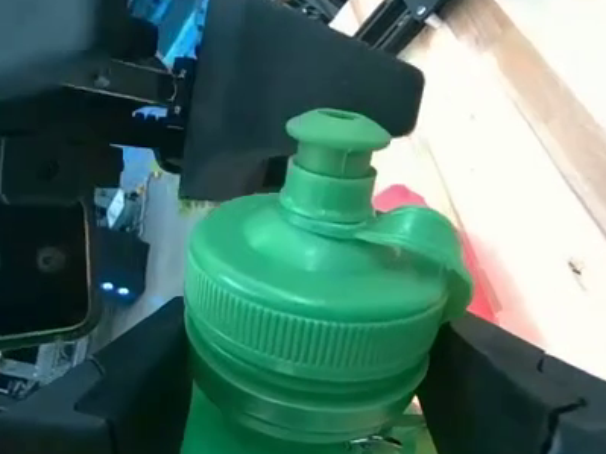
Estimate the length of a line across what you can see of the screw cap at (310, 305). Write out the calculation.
True span: about 4.4 cm
Opposite edges: (220, 408), (394, 211)
Span in pixels = sqrt((394 - 220)^2 + (408 - 211)^2) = 263 px
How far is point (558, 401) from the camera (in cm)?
6.2
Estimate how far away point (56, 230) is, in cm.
14.1
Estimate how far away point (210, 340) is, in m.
0.080
